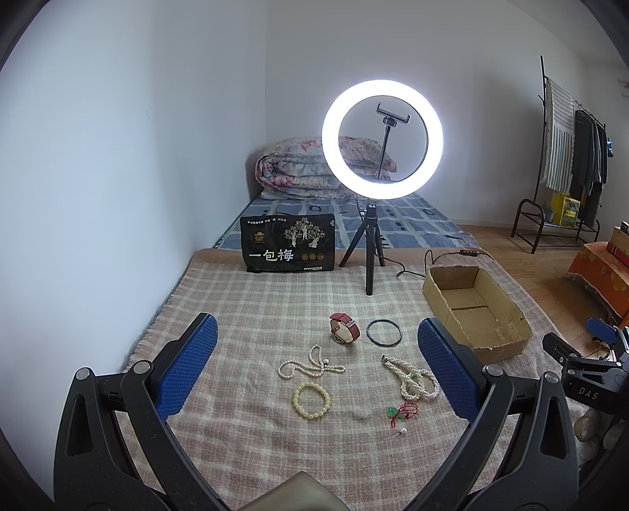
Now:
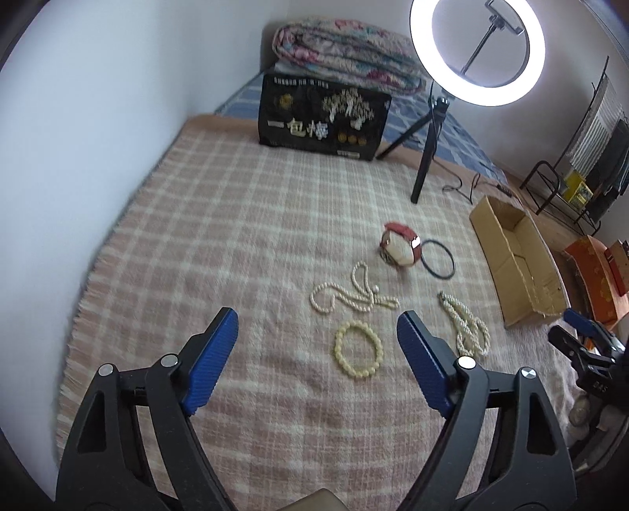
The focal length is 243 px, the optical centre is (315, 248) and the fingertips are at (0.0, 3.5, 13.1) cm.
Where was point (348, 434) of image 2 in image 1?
[303, 457]
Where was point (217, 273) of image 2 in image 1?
[217, 358]
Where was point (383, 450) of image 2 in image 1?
[334, 472]
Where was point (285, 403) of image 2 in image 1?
[258, 433]
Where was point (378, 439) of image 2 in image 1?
[329, 463]
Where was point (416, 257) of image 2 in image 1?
[355, 335]
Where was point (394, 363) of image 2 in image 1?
[340, 409]
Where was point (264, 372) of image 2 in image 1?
[245, 415]
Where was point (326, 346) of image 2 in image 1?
[287, 399]
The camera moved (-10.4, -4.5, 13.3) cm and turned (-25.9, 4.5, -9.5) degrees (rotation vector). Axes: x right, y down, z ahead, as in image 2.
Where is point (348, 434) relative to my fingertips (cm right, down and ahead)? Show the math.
Match in image 1: (303, 457)
Lens distortion: too large to triangulate
Depth: about 18.5 cm
Right of the camera: about 3.2 cm
Down from the camera: about 18.3 cm
From the fingertips = (right, down, depth) - fingertips = (3.2, 18.3, 18.5) - (0.0, 3.5, 13.1) = (3.2, 14.8, 5.4) cm
Between the fingers? no
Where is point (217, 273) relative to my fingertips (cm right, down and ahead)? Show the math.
Match in image 1: (217, 358)
Lens distortion: too large to triangulate
Depth: about 26.0 cm
Right of the camera: about -11.1 cm
Down from the camera: about 2.9 cm
From the fingertips = (right, down, depth) - fingertips = (-11.1, 2.9, 26.0) - (0.0, 3.5, 13.1) = (-11.1, -0.6, 12.9) cm
Between the fingers? no
